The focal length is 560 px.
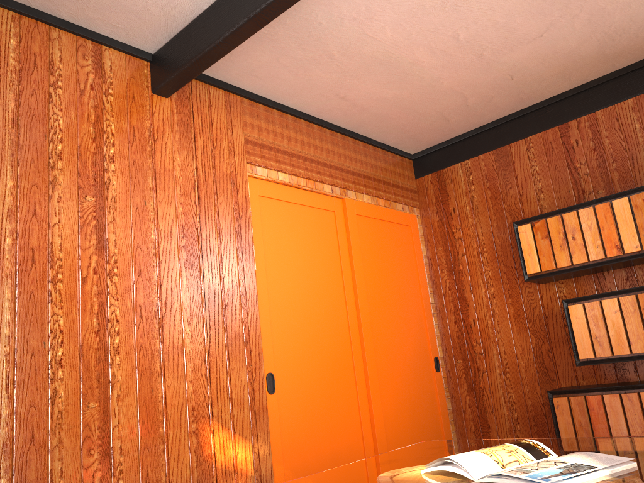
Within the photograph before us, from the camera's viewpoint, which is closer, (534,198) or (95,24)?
(95,24)

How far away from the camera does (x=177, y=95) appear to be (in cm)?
287

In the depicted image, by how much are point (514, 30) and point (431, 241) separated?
178 centimetres

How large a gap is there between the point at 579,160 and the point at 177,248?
2.62 metres

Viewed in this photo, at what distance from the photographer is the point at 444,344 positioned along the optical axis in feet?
13.6

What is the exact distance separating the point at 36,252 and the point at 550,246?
2.78 metres

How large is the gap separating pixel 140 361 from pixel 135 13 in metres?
1.53

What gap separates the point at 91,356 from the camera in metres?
2.21

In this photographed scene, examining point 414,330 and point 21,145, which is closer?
point 21,145

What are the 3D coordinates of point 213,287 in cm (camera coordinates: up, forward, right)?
(-23, 274, -53)

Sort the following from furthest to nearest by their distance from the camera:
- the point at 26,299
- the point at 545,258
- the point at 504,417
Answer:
the point at 504,417 → the point at 545,258 → the point at 26,299

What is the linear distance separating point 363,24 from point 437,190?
6.07 ft

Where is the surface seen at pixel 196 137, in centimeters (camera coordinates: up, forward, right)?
(54, 289, -65)

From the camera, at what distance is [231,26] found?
7.70 ft

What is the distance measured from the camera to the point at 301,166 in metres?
3.46

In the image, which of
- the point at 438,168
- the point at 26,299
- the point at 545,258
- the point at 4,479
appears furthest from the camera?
the point at 438,168

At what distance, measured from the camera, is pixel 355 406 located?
3370 mm

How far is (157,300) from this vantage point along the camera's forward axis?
249 centimetres

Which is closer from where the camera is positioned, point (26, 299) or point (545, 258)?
point (26, 299)

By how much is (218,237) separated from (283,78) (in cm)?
100

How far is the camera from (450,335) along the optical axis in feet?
13.6

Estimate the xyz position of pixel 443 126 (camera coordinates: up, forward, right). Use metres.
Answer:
(0.83, 4.03, 0.88)

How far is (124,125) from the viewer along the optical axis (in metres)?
2.59
